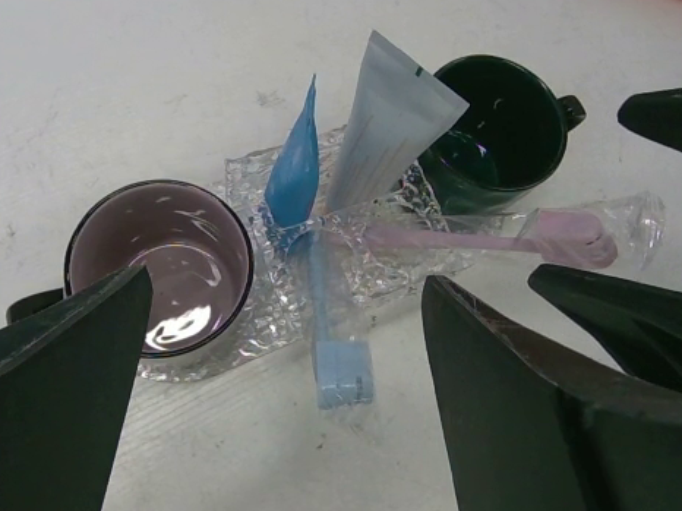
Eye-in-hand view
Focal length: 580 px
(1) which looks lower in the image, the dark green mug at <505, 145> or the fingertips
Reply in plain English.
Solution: The fingertips are lower in the image.
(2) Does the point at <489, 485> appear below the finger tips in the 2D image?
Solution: Yes.
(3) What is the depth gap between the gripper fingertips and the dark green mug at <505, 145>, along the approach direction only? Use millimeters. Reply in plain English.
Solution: For the fingertips to be even with the dark green mug at <505, 145>, the arm must advance 204 millimeters.
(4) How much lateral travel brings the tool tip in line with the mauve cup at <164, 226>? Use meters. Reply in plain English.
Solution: With respect to the gripper tips, the lateral displacement of the mauve cup at <164, 226> is 0.076 meters left.
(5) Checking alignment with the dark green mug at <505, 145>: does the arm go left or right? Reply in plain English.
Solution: Relative to the end effector, the dark green mug at <505, 145> falls on the right.
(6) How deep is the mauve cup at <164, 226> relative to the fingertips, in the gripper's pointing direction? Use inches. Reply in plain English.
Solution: Depth-wise, along the approach, the mauve cup at <164, 226> lies in front of the fingers by 4.9 inches.
